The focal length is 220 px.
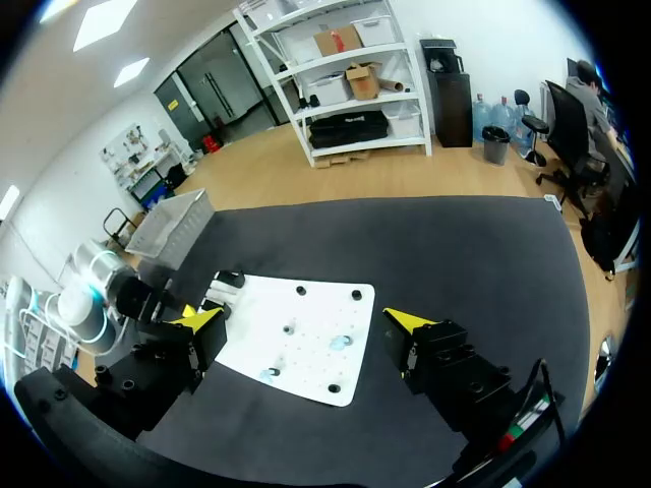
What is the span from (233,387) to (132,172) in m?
4.477

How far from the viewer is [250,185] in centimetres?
233.2

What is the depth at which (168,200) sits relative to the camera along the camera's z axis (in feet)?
2.144

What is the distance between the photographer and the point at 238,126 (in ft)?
12.222

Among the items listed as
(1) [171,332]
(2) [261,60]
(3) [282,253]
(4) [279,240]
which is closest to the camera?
(1) [171,332]

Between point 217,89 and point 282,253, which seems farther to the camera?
point 217,89

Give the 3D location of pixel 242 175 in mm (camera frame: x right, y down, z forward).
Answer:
(-899, -811, 2631)

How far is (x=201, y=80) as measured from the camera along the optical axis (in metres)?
2.836

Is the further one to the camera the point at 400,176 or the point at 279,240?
the point at 400,176

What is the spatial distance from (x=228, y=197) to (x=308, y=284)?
232.8cm

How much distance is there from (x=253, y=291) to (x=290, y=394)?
0.177 metres

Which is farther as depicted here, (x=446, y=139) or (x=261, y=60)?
(x=446, y=139)

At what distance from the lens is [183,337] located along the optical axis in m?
0.064

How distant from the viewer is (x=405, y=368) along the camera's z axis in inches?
2.86

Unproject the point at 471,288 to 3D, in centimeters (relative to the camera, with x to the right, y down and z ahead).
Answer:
(20.4, 6.5, 21.4)

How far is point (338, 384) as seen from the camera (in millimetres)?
202

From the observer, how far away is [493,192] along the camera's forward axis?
3.575 feet

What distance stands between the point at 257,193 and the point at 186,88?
3.237 metres

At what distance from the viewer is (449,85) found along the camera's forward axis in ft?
3.741

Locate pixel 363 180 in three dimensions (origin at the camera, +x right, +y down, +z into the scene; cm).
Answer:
(41.9, -46.2, 166.8)

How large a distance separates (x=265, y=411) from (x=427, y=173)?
5.682 feet

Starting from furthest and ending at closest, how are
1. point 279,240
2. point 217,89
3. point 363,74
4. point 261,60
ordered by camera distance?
point 217,89 > point 261,60 > point 363,74 > point 279,240

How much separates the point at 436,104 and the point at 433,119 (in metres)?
0.293
